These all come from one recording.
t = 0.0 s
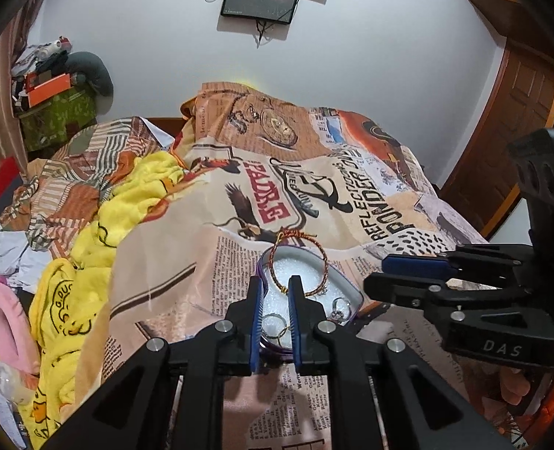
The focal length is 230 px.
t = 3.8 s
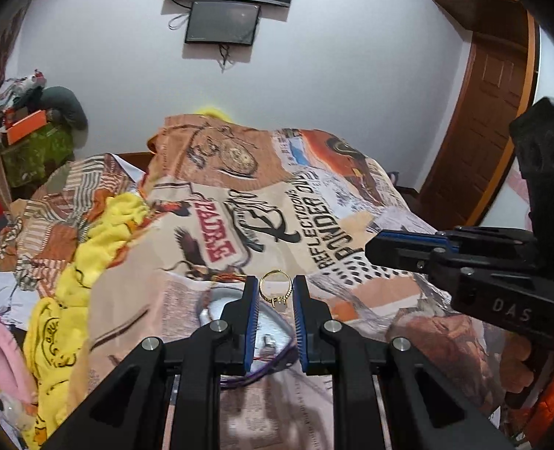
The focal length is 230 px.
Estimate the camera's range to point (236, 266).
11.6 inches
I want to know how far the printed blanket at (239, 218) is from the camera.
14.0 inches
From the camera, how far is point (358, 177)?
27.9 inches
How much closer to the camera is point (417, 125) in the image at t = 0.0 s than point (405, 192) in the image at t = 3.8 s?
24.8 inches
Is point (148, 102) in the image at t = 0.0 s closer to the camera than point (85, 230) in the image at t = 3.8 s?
No
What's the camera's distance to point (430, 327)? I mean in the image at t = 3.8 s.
8.0 inches
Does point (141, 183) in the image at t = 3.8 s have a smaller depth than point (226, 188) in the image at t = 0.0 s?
No
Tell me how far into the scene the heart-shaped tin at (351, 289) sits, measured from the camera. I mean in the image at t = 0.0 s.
7.5 inches
